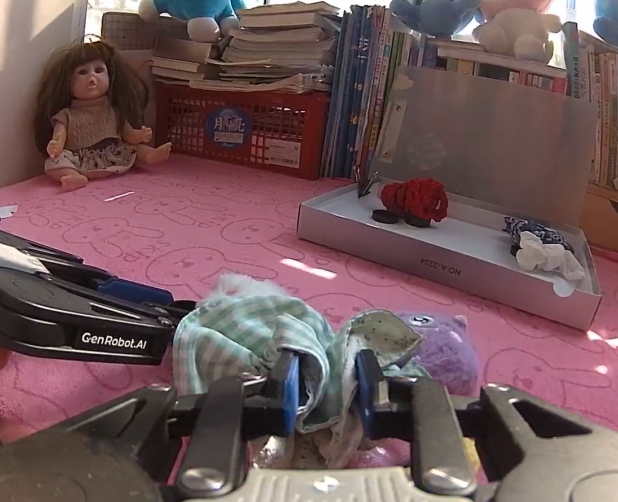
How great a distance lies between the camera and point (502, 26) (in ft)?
1.842

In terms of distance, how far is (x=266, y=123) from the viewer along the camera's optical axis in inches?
27.54

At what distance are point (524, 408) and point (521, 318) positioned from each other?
27.8cm

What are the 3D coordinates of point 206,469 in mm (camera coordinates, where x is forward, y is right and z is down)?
(60, -17, 35)

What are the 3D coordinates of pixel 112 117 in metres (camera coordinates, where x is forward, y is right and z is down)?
(0.603, -0.318, -0.215)

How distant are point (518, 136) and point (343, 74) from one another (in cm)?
28.7

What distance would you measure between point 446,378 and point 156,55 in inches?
32.34

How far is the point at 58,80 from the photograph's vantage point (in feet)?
1.762

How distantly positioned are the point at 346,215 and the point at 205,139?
0.396 meters

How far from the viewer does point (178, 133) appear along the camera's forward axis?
2.623ft

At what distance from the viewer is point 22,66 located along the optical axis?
0.509 metres

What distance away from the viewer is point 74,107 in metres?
0.570

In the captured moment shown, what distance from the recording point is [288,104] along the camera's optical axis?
0.665m

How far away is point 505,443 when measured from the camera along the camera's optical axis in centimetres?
6.7

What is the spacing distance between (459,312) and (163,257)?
0.846 feet

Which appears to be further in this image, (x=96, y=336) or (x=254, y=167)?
(x=254, y=167)

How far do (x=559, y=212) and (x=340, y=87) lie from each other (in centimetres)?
38.4

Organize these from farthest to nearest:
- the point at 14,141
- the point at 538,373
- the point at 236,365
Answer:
the point at 14,141 > the point at 538,373 > the point at 236,365

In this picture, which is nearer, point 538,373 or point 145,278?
point 538,373

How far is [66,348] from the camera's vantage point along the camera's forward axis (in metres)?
0.135

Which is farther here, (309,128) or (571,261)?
(309,128)

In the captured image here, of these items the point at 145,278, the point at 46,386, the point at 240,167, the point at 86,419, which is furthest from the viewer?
the point at 240,167

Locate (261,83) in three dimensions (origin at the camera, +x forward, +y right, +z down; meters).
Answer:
(0.640, -0.079, -0.270)
